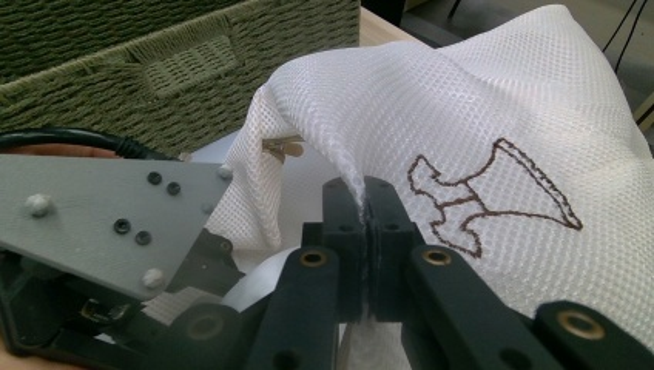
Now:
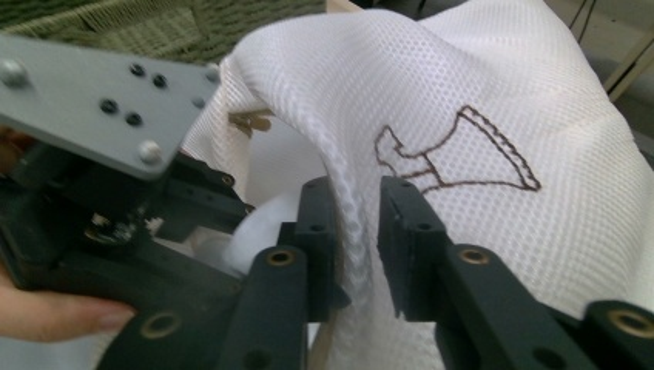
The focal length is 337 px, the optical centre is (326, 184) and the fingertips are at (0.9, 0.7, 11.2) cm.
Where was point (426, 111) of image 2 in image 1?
[462, 141]
